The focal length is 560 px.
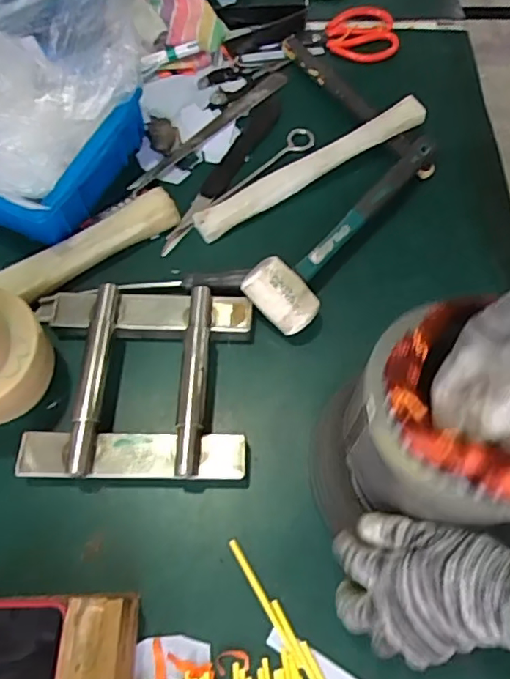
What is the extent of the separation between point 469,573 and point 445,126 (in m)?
0.52

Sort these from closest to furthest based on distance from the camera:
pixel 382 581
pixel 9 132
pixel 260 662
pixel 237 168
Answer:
pixel 382 581 < pixel 260 662 < pixel 9 132 < pixel 237 168

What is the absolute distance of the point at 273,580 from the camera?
487 mm

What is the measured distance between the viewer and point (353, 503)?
51.5 cm

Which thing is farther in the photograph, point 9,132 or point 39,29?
point 39,29

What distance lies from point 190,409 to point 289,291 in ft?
0.47

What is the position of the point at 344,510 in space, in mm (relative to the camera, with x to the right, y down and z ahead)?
(82, 153, 515)

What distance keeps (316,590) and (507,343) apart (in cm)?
29.0

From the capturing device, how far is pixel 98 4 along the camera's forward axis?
0.53m

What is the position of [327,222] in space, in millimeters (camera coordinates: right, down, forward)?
(82, -134, 628)

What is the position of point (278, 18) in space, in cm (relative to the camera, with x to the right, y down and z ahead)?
(3.1, -41.5, 69.9)

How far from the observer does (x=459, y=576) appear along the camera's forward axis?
0.37 m

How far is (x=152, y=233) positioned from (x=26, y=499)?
28.4 centimetres

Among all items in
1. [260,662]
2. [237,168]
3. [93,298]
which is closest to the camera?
[260,662]

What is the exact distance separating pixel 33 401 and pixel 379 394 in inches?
12.26

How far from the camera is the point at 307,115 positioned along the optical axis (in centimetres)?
65.6

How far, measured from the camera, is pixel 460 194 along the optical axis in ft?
2.04

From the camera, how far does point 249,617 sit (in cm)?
47.6

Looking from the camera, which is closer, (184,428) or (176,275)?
(184,428)

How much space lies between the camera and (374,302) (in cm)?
57.4

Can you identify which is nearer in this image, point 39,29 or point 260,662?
point 260,662

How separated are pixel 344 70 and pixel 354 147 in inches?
5.67

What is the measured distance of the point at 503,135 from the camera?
1531mm
